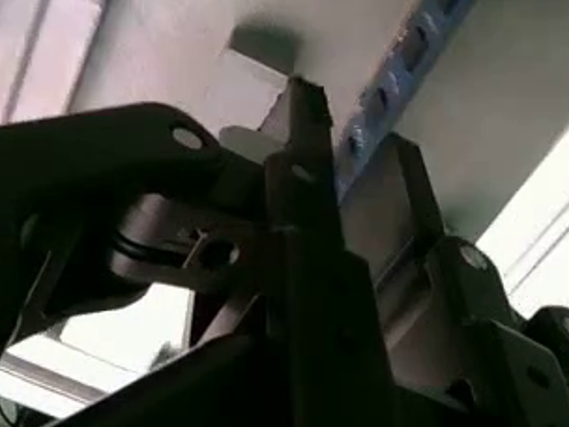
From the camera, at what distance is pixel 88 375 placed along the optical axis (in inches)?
10.33

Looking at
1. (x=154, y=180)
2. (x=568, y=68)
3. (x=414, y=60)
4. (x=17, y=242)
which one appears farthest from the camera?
(x=568, y=68)

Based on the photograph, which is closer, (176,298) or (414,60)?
(414,60)

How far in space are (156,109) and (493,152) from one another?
0.11m

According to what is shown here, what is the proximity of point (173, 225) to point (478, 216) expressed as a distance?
0.12 metres

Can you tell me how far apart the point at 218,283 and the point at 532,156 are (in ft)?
0.39

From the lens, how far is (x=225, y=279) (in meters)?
0.12

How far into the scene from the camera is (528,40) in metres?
0.18

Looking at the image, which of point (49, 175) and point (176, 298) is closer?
point (49, 175)

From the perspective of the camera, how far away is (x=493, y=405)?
9.1cm

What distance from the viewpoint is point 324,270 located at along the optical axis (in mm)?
97

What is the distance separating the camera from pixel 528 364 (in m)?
0.10

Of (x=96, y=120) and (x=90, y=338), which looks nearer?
(x=96, y=120)

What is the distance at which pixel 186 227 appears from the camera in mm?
114

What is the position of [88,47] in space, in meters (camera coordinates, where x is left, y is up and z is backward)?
(0.048, 0.040, -0.180)

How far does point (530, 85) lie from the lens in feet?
0.62

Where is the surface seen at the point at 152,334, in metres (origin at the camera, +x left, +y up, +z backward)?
(0.044, -0.040, -0.250)

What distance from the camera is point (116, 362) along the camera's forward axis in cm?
25.8

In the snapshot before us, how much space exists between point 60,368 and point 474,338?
0.634 feet

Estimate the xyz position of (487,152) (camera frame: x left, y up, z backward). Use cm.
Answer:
(-5.5, 1.7, -20.1)

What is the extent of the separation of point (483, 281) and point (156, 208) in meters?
0.06

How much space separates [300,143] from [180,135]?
22 millimetres

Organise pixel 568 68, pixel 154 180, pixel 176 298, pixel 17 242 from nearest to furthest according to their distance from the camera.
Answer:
pixel 17 242, pixel 154 180, pixel 568 68, pixel 176 298
